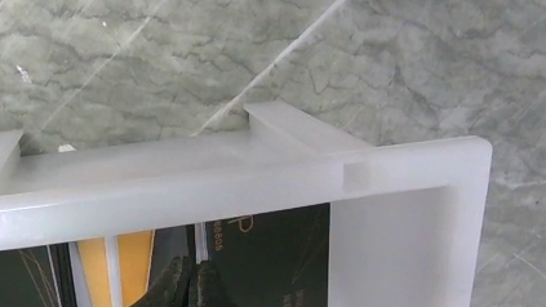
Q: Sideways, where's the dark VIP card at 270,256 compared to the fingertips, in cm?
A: Right by 2.3 cm.
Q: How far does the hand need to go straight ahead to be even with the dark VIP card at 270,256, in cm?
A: Approx. 1.8 cm.
